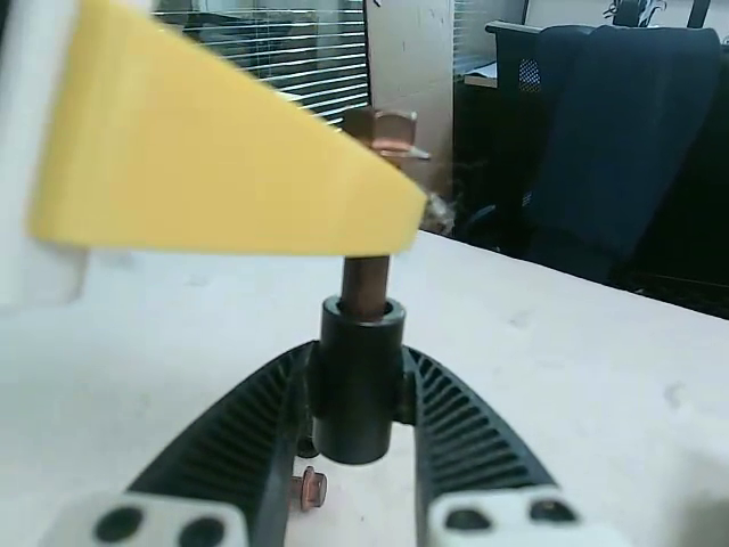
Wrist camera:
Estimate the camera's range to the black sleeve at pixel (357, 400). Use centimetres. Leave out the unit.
12.2

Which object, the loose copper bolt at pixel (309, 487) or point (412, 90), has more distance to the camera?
point (412, 90)

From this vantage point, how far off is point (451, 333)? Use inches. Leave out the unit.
15.4

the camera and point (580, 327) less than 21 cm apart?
nope

